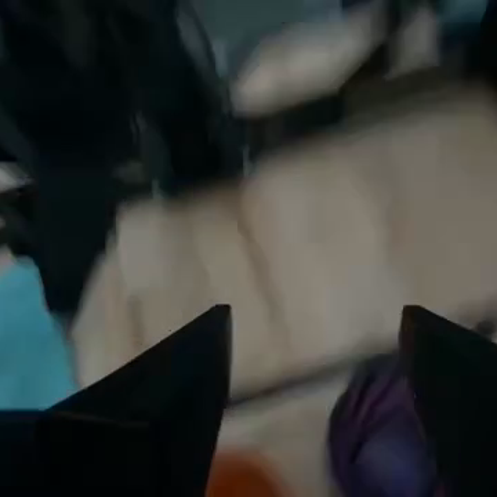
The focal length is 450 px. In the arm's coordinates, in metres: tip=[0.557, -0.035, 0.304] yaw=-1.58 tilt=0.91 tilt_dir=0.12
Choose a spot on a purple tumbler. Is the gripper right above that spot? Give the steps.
Purple tumbler: at (378, 406)
Spot straight below the gripper: (346, 419)
Error right in the image: about 0.015 m
Error up in the image: about 0.004 m
Image right, in the arm's axes = (cos(yaw), sin(yaw)) = (cos(-1.58), sin(-1.58)) = (-0.009, -1.000)
Image up, in the arm's axes = (-sin(yaw), cos(yaw)) = (1.000, -0.009)
Move = error right * image right + error up * image up = 0.015 * (-0.009, -1.000) + 0.004 * (1.000, -0.009) = (0.004, -0.015) m
Target = tip + move = (0.557, -0.035) + (0.004, -0.015) = (0.561, -0.050) m
Length of the move = sqrt(0.004^2 + (-0.015)^2) = 0.016 m
Lined up (within 0.02 m)? 0.016 < 0.02, so yes
